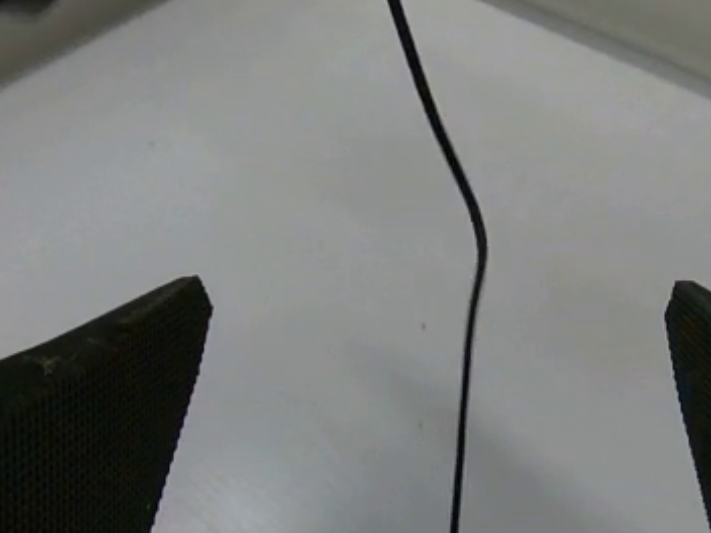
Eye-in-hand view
I want to know how far the spot at pixel [35, 5] is from the camera. (Unit: cm) Digits only.
=> 14.7
which of the spot at pixel [202, 93] and the spot at pixel [275, 202] does the camera see from farther away
=> spot at pixel [202, 93]
Which one's further back, the spot at pixel [435, 429] or the spot at pixel [354, 202]?
=> spot at pixel [354, 202]
